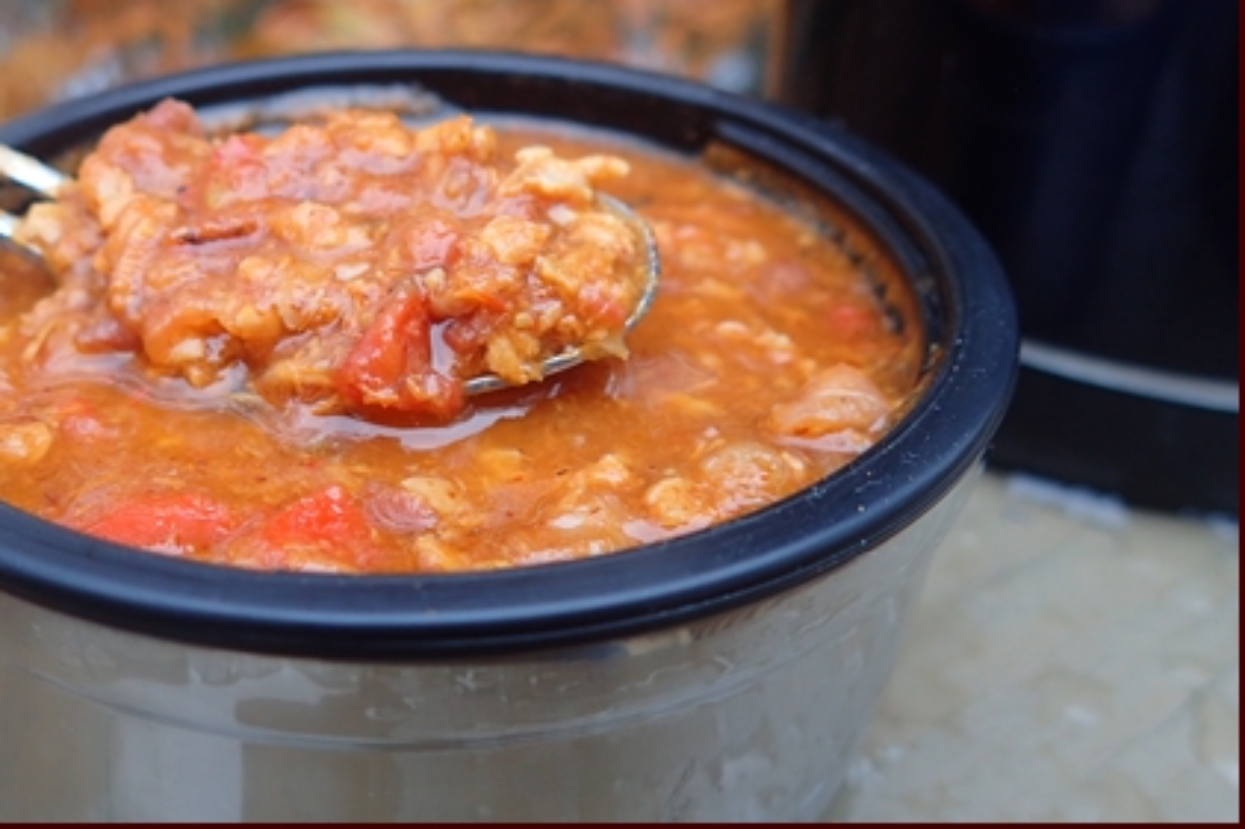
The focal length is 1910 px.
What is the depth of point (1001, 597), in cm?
27.1
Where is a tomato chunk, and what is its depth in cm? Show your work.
Position in the image: (314, 535)
Edges: (231, 547), (373, 526)
Size in the image = √((373 - 231)² + (547 - 526)²) = 144 px
Real size ≈ 1.5 cm
Distance = focal length · real size / size in the image = 1910 · 1.5 / 144 = 19.9 cm
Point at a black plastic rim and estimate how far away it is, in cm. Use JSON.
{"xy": [508, 591], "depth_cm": 17.2}
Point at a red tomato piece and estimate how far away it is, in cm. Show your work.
Position in the image: (166, 523)
Edges: (84, 526), (234, 523)
Size in the image = √((234 - 84)² + (526 - 523)²) = 150 px
Real size ≈ 1.6 cm
Distance = focal length · real size / size in the image = 1910 · 1.6 / 150 = 20.4 cm
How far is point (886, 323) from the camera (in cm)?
24.5
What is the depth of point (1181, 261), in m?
0.271
